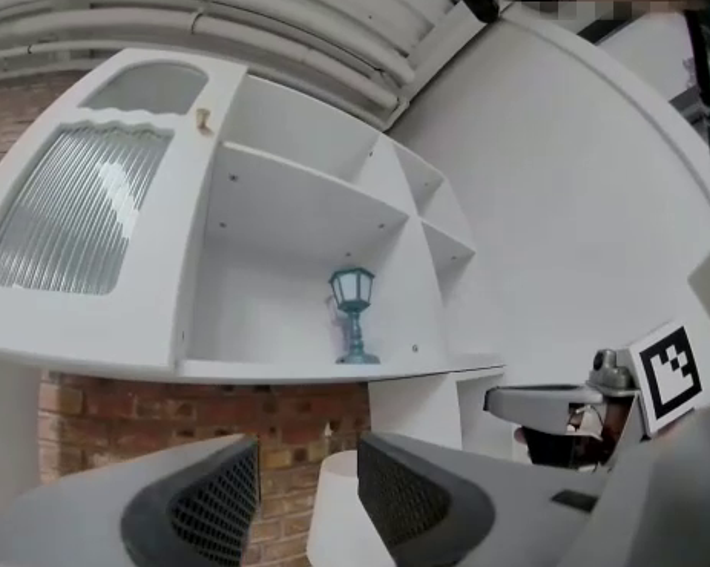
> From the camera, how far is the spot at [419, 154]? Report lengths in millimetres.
1200 mm
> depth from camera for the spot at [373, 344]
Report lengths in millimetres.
530 mm
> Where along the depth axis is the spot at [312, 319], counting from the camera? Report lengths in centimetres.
53.7 cm
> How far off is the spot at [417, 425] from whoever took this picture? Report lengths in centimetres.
40.0 cm
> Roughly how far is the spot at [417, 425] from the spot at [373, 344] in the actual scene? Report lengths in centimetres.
20.2 cm
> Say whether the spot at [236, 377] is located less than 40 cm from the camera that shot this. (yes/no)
Yes
